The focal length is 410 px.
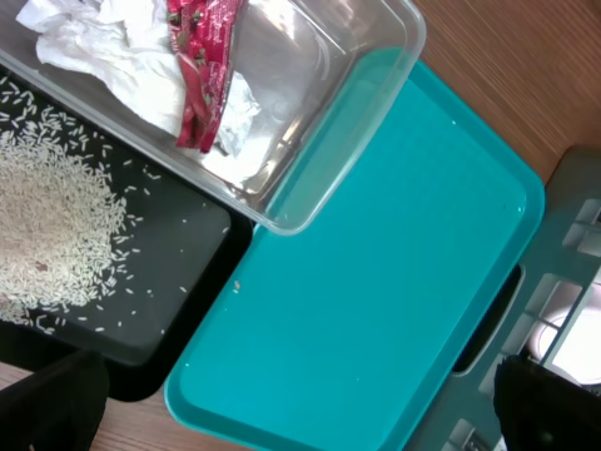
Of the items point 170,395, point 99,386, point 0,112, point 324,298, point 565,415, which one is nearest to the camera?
point 565,415

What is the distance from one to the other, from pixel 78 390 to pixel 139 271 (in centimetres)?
28.5

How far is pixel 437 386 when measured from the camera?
1.598 ft

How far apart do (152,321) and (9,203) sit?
147 millimetres

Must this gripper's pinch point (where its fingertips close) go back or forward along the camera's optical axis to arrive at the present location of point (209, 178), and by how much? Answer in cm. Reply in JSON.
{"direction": "forward", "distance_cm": 24.5}

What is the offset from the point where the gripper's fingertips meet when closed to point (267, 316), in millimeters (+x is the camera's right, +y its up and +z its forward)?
(-32, -56, 307)

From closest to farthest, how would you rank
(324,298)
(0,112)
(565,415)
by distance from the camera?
(565,415) < (0,112) < (324,298)

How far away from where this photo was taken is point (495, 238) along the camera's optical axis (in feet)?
1.585

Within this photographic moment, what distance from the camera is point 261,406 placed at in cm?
42.1

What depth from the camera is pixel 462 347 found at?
0.486m

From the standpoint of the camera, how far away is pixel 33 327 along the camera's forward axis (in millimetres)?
334

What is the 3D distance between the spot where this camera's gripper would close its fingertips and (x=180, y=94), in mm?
246

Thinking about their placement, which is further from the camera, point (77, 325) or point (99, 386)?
point (77, 325)

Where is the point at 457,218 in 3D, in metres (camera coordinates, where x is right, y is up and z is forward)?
(0.178, 0.008, 0.458)

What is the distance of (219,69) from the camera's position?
0.954 feet

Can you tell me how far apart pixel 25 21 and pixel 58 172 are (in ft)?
0.344

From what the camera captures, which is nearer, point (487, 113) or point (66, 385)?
point (66, 385)

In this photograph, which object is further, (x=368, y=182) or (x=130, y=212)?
(x=368, y=182)

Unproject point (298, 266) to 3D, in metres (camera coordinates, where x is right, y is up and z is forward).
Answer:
(-0.002, -0.040, 0.403)

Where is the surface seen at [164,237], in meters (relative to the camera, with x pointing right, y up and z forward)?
(-0.118, -0.010, 0.354)

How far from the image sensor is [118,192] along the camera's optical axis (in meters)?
0.334

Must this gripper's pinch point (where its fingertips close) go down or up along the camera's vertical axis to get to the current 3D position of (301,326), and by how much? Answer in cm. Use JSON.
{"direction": "down", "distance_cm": 7.0}

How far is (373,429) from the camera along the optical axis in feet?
1.577

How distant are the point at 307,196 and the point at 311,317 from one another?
165mm

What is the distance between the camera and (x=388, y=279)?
0.443 m

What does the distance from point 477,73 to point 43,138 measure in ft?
1.365

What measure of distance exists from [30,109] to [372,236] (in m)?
0.318
